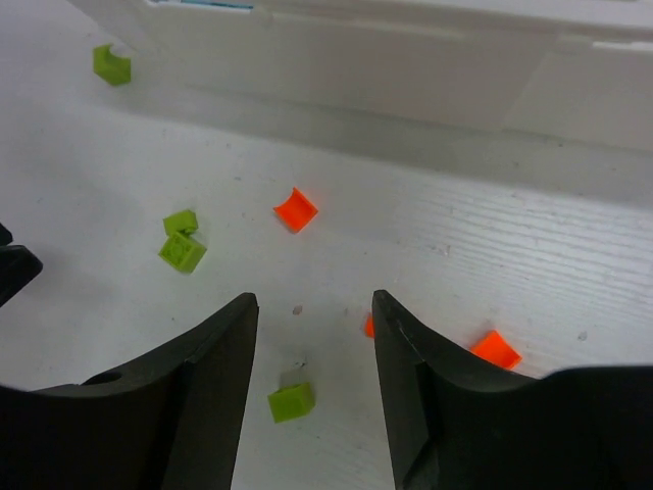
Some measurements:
### How far forward is the small orange lego at 298,209, measured from the fingertips along where the gripper points (inches)? Digits only.
2.6

### In this wrist-cam shot, is the lime green brick at 293,402 on the left or the right side of the fingers?
left

### aligned with the small orange lego at 298,209 within 0.42 in? Return a boolean.
false

